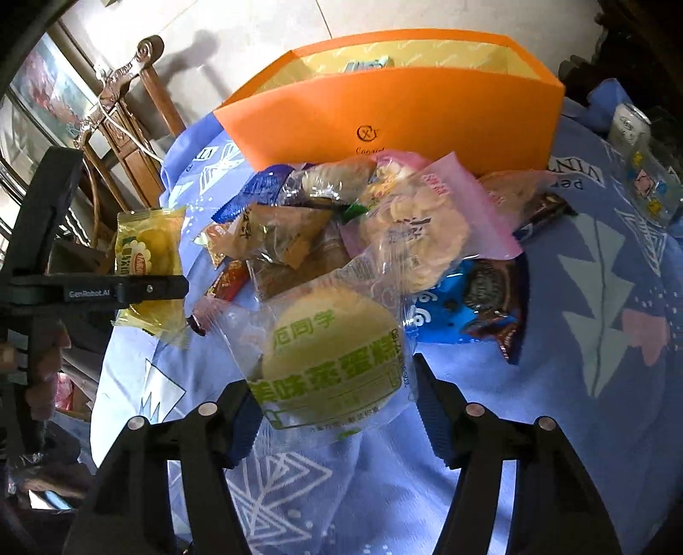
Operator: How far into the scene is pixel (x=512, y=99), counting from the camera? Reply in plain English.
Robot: Pixel (x=512, y=99) sits about 0.13 metres away.
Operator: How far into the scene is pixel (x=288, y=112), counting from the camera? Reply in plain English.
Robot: Pixel (x=288, y=112) sits about 0.20 metres away.
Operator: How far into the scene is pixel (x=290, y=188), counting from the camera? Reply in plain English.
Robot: Pixel (x=290, y=188) sits about 0.21 metres away.
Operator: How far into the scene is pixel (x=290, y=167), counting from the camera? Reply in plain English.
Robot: Pixel (x=290, y=167) sits about 0.23 metres away.
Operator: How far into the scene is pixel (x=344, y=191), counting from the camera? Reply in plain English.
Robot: Pixel (x=344, y=191) sits about 0.18 metres away.
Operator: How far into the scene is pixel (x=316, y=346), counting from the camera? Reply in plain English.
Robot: Pixel (x=316, y=346) sits about 0.08 metres away.
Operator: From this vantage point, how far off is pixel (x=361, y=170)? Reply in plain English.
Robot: 0.18 metres from the camera.
